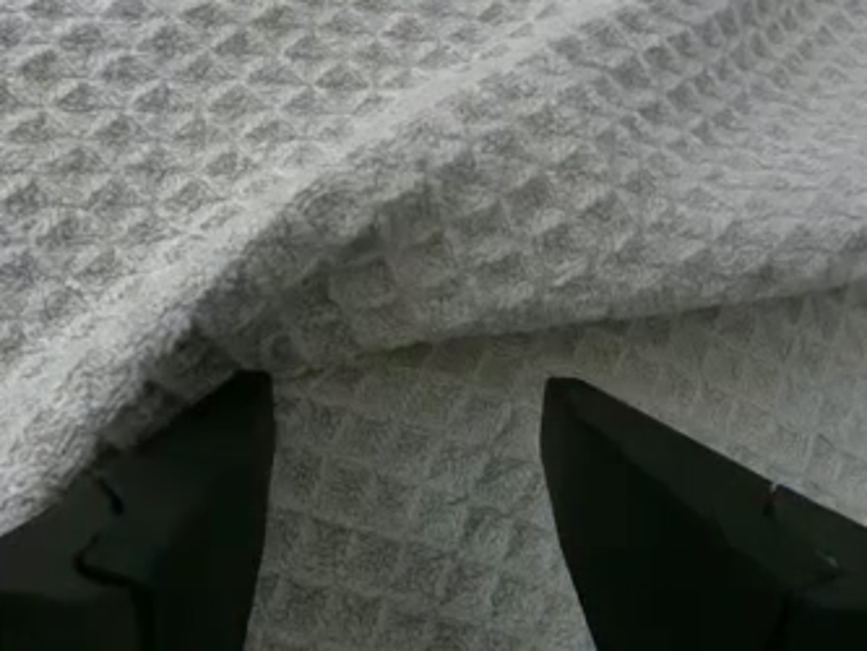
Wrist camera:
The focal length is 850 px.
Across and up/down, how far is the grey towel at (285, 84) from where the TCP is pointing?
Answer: The gripper is lined up with the grey towel at (285, 84) once it moves 0.7 inches to the left and 1.5 inches up.
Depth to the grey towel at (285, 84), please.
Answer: From where the picture was taken, the grey towel at (285, 84) is about 4.9 inches away.
